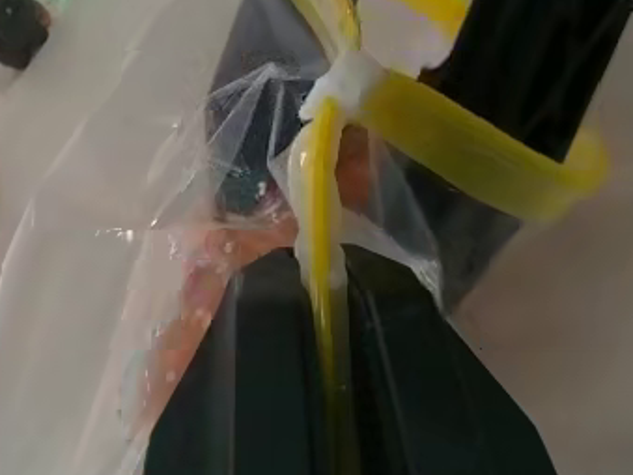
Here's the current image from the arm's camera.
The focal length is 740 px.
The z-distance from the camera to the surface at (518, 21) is 0.11 m.
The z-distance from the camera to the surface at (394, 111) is 0.10 m.
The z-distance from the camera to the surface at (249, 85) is 0.15 m.
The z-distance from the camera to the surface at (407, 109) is 0.10 m.
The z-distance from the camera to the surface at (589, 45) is 0.12 m.
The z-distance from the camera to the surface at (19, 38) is 0.53 m.
